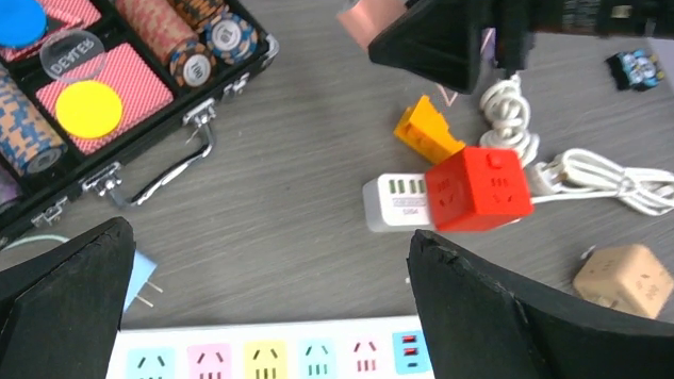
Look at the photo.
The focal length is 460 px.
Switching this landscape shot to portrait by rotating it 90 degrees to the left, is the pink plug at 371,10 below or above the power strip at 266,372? above
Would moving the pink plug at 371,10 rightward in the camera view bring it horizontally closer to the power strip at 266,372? no
